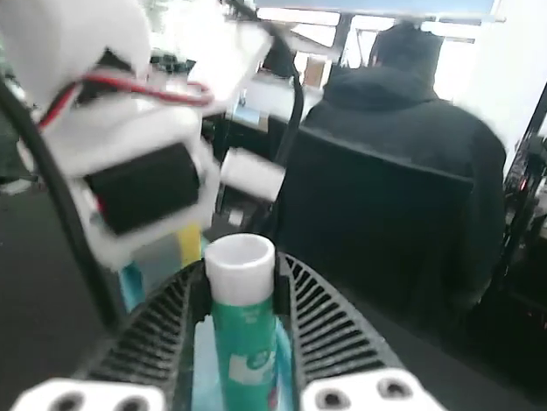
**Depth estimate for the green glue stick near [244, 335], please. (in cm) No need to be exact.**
13

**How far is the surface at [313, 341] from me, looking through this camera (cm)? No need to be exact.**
9

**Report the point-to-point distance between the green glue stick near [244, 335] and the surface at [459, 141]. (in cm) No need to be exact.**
63

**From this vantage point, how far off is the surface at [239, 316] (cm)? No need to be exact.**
12

